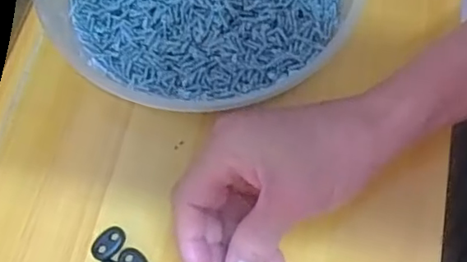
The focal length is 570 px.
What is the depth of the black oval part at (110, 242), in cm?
35.2
